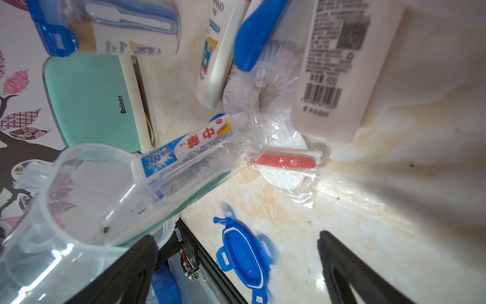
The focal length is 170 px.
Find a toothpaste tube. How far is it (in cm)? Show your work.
Position in the image: (184, 147)
Edges: (184, 135), (197, 156)
Apparent size = sqrt((197 - 184)**2 + (156 - 135)**2) = 25 px
Real size ~ 1.7 cm
Distance from the camera = focal length * real size / apparent size = 170 * 1.7 / 25 = 11.6 cm
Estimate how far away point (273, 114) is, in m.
0.15
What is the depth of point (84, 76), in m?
0.40
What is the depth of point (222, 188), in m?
0.25
